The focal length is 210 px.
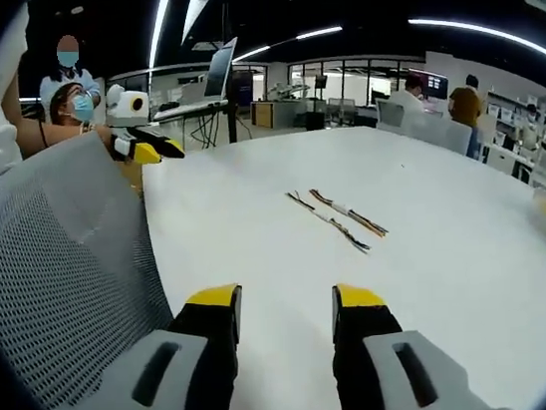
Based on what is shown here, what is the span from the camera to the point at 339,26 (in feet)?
10.19

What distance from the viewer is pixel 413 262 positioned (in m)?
0.20

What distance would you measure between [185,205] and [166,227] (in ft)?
0.22

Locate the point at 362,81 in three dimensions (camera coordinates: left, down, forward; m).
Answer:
(-2.496, -3.483, 4.829)

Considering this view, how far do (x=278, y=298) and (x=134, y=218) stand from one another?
0.25m

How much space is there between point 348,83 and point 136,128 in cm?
636.5

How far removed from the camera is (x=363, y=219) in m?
0.28

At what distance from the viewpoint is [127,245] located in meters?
0.22

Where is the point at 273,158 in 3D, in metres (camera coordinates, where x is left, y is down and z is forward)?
(-0.001, -0.125, 0.556)

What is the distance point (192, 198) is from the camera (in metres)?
0.36

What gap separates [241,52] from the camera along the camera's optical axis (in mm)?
4763

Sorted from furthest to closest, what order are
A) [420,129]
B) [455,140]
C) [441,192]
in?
[420,129] > [455,140] > [441,192]

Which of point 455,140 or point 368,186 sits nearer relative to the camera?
point 368,186

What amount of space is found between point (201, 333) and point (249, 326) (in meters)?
0.11

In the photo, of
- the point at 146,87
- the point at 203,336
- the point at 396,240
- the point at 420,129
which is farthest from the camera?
the point at 146,87

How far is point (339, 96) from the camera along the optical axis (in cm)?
537.5

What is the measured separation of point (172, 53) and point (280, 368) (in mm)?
6209

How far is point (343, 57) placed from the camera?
15.642 feet

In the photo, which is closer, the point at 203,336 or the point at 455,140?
the point at 203,336

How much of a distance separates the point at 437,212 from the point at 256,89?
20.438 feet

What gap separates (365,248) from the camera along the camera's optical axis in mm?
235

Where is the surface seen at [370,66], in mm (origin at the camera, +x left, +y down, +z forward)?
(-2657, -3820, 4451)

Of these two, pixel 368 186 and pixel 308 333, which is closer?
pixel 308 333
